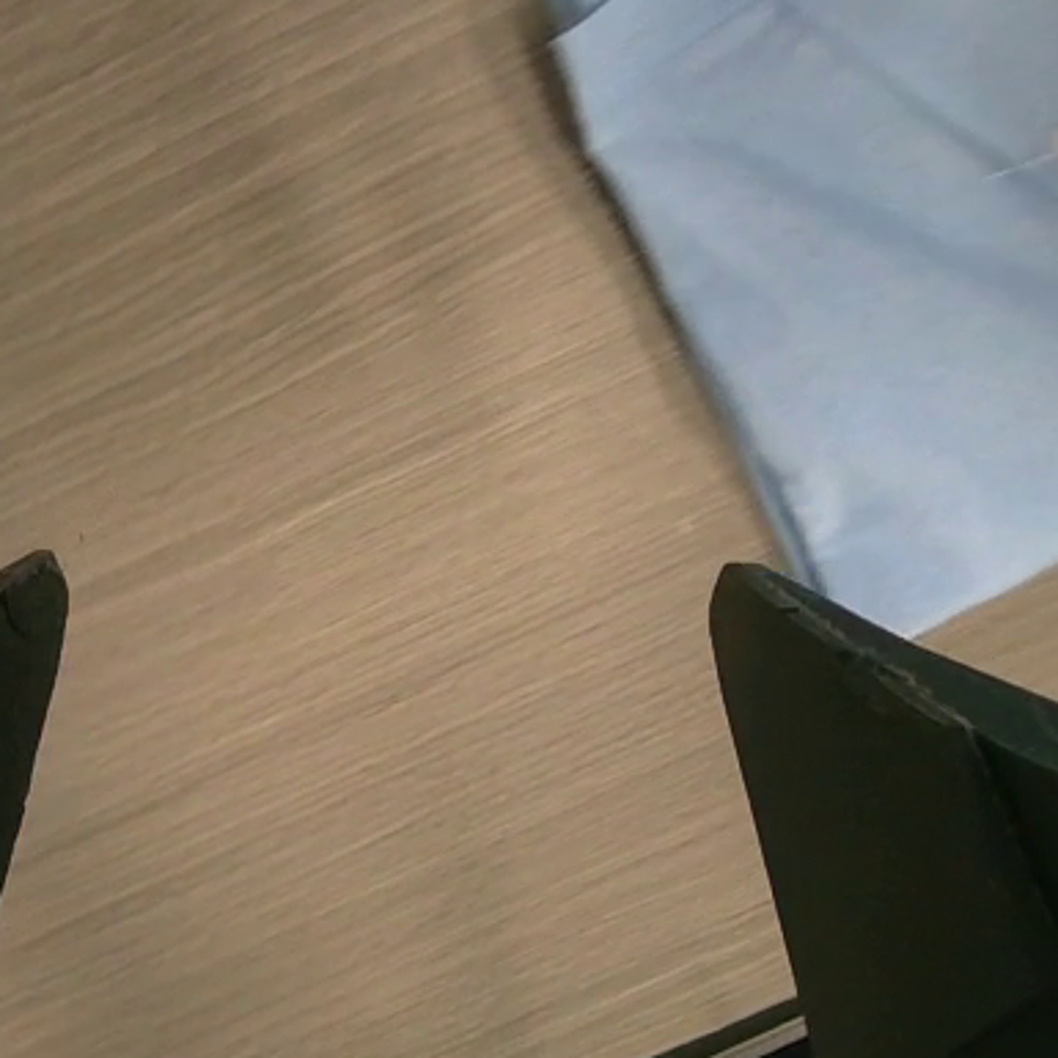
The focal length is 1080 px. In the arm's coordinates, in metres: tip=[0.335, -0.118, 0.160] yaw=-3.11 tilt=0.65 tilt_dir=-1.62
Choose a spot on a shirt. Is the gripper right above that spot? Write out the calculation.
Shirt: at (930, 56)
Going straight down, the gripper lands at: (369, 390)
Gap right in the picture ~ 0.130 m
Gap up in the picture ~ 0.085 m
Picture right, in the arm's axes = (cos(yaw), sin(yaw)) = (cos(-3.11), sin(-3.11)) = (-1.000, -0.032)
Picture up, in the arm's axes = (-sin(yaw), cos(yaw)) = (0.032, -1.000)
Move = gap right * picture right + gap up * picture up = 0.130 * (-1.000, -0.032) + 0.085 * (0.032, -1.000) = (-0.127, -0.089) m
Goal = tip + move = (0.335, -0.118) + (-0.127, -0.089) = (0.208, -0.207) m
Distance to move = sqrt((-0.127)**2 + (-0.089)**2) = 0.155 m
Lined up (within 0.02 m)? 0.155 >= 0.02, so no
